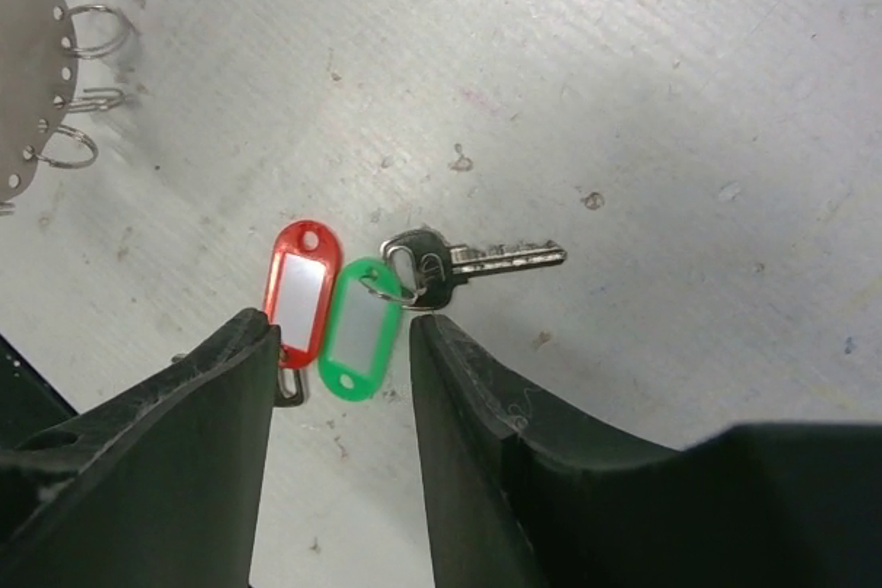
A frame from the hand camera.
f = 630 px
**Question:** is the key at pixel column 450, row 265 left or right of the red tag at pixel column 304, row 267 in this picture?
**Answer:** Right

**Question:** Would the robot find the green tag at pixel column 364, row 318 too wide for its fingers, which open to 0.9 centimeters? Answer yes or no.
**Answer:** Yes

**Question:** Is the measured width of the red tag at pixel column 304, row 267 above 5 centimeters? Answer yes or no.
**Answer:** No

